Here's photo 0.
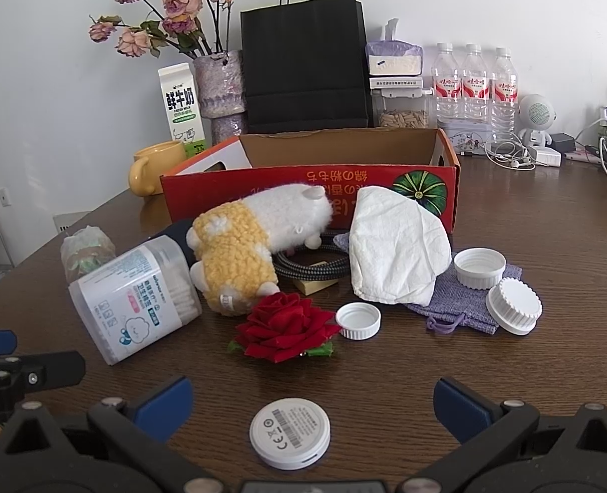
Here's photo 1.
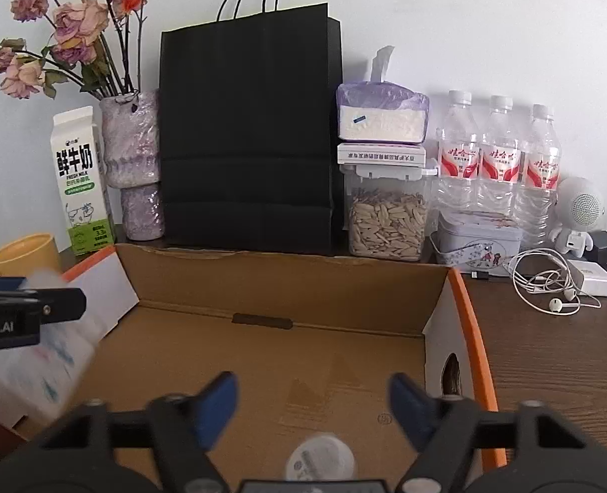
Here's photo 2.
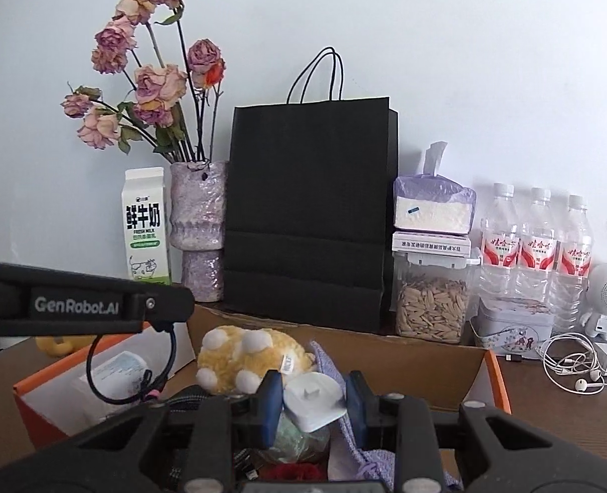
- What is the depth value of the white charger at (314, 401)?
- Somewhere near 130mm.
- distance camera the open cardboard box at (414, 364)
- Its depth is about 315mm.
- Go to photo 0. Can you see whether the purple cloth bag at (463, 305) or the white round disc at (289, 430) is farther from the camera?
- It would be the purple cloth bag.
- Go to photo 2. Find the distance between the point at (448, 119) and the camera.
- I'd estimate 536mm.
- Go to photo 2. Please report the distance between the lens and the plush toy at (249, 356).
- I'd estimate 246mm.
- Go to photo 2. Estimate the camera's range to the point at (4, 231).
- Around 1103mm.
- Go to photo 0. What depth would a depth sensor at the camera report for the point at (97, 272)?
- I'd say 226mm.
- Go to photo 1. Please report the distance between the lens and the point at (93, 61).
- Roughly 431mm from the viewpoint.
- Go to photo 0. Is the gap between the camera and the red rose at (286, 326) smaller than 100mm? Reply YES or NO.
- NO.
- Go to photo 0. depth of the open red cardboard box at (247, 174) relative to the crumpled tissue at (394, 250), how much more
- That's about 109mm.
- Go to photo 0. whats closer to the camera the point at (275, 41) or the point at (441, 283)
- Looks like the point at (441, 283).
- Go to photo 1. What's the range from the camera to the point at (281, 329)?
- Roughly 325mm.
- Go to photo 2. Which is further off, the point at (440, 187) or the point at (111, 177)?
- The point at (111, 177).
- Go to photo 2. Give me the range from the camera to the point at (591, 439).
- Roughly 235mm.
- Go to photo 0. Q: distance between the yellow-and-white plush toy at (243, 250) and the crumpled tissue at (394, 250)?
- About 109mm, straight-line.
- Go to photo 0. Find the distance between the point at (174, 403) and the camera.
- Estimated at 104mm.
